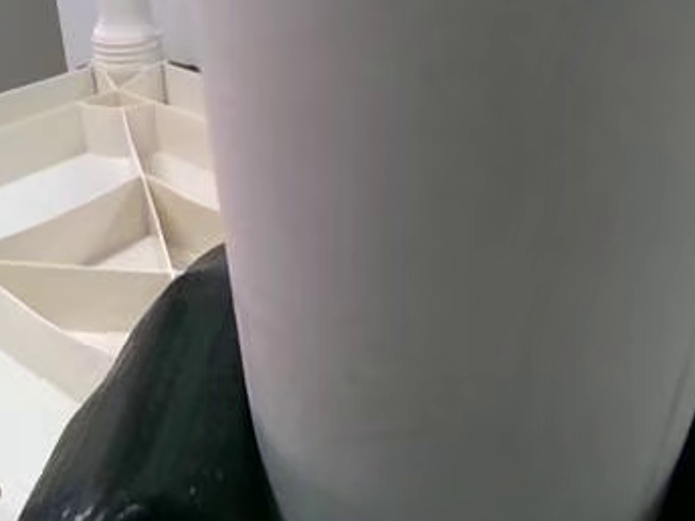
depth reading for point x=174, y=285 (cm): 7
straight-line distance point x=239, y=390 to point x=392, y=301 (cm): 2
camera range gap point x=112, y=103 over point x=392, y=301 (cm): 48
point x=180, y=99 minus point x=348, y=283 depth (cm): 50
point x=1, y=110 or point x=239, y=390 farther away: point x=1, y=110
